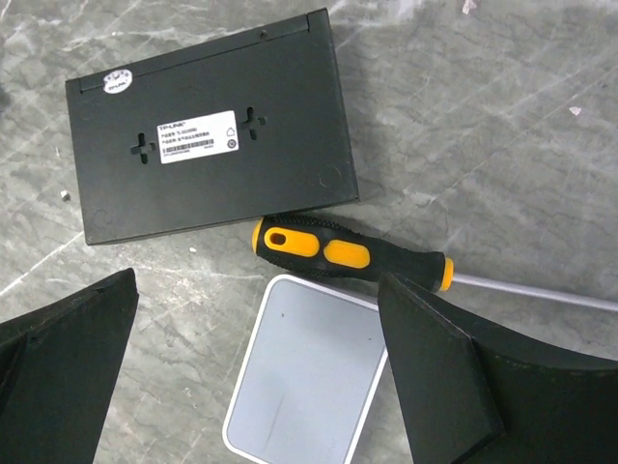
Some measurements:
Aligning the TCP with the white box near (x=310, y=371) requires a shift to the right.
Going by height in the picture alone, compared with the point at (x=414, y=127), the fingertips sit lower.
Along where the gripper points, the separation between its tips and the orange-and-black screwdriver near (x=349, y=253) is 4.4 cm.
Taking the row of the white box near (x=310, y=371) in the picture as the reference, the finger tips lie above it.
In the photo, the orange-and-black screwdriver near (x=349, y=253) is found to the right of the gripper.
